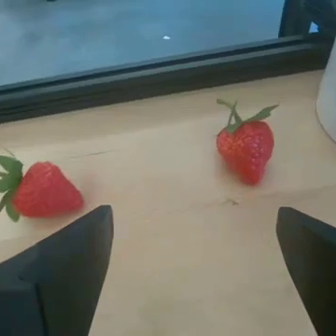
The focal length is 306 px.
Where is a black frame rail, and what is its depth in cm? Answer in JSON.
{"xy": [108, 79], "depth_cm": 22.4}
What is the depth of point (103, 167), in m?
0.197
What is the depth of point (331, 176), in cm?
17.5
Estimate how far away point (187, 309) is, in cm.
14.2
